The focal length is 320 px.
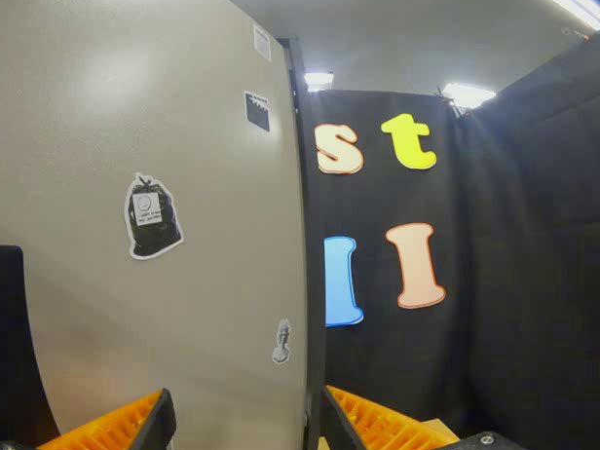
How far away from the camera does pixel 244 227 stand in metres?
0.257

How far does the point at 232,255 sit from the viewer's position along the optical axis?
0.780 ft

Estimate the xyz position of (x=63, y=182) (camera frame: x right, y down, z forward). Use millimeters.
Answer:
(-109, -26, 114)

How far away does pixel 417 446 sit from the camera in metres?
0.074

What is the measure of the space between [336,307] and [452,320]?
396 mm

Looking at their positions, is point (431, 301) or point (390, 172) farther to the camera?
point (390, 172)

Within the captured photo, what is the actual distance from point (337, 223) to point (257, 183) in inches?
27.47

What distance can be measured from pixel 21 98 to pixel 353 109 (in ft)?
3.887

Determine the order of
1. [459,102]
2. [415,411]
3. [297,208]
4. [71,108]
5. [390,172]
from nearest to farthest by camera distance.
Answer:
[71,108]
[297,208]
[415,411]
[390,172]
[459,102]

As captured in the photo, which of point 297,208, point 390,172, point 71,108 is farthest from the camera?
point 390,172

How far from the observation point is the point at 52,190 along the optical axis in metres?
0.108

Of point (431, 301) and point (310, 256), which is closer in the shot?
point (310, 256)

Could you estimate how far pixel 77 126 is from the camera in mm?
122

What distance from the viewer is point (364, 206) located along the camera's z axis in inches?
38.86

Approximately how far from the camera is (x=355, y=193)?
3.287ft

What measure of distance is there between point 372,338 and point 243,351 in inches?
27.57

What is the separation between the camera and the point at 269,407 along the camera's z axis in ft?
0.839

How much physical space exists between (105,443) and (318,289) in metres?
0.290

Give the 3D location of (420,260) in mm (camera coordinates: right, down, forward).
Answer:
(386, 118, 931)

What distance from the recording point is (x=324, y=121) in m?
1.106

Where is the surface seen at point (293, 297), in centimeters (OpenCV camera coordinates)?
(-0.5, 8.5, 31.5)

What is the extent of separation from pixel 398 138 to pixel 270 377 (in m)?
1.074
